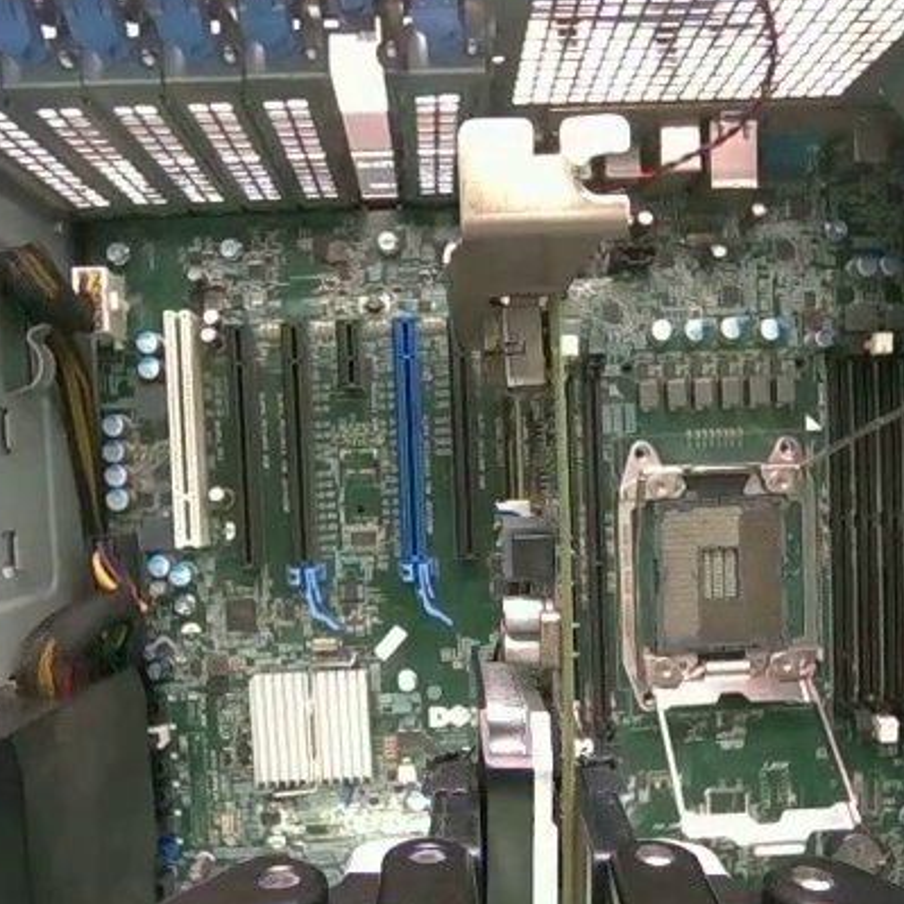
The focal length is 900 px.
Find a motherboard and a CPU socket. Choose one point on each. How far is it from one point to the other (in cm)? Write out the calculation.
Motherboard: at (327, 481), depth ≈ 33.4 cm
CPU socket: at (714, 538), depth ≈ 33.8 cm
Difference in the image plane ≈ 14.8 cm
Depth difference = 33.8 − 33.4 = 0.4 cm
Distance = √(difference in the image plane² + depth difference²) = √(14.8² + 0.4²) = 14.8 cm
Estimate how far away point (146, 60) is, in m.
0.221
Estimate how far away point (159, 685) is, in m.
0.334
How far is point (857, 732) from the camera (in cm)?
34.1
